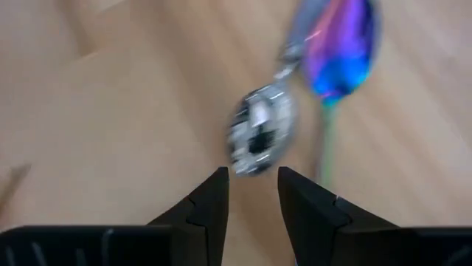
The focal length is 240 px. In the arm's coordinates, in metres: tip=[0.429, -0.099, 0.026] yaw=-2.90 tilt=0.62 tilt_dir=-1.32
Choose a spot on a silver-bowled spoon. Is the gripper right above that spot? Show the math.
Silver-bowled spoon: at (259, 138)
Where the gripper would land: (253, 180)
Gap right in the image: about 0.004 m
Gap up in the image: about 0.024 m
Image right, in the arm's axes = (cos(yaw), sin(yaw)) = (cos(-2.90), sin(-2.90)) = (-0.971, -0.239)
Image up, in the arm's axes = (-sin(yaw), cos(yaw)) = (0.239, -0.971)
Move = gap right * image right + gap up * image up = 0.004 * (-0.971, -0.239) + 0.024 * (0.239, -0.971) = (0.002, -0.024) m
Target = tip + move = (0.429, -0.099) + (0.002, -0.024) = (0.431, -0.123) m
Length of the move = sqrt(0.002^2 + (-0.024)^2) = 0.024 m
Lined up (within 0.02 m)? 0.024 >= 0.02, so no
